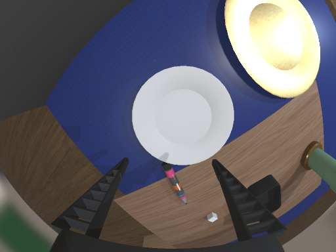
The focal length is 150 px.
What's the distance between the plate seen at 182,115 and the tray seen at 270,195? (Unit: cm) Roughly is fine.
36
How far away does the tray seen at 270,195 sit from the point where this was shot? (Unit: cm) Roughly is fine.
32
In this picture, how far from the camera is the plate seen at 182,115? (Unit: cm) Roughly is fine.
27
